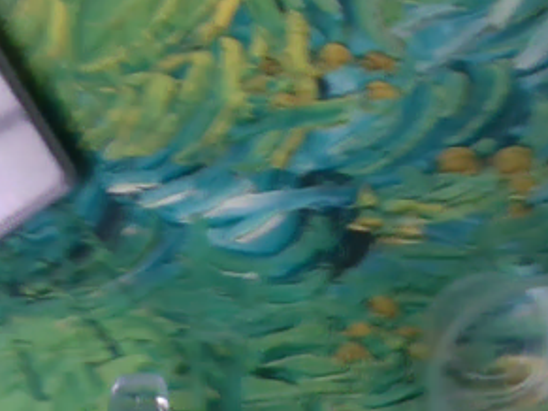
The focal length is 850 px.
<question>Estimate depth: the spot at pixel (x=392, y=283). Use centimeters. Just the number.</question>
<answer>38.0</answer>
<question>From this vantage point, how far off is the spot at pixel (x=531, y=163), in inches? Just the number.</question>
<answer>15.0</answer>
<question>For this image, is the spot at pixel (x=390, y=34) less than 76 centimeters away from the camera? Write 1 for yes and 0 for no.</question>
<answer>1</answer>
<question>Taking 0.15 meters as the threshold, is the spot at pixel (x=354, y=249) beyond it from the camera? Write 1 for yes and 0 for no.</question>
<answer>1</answer>
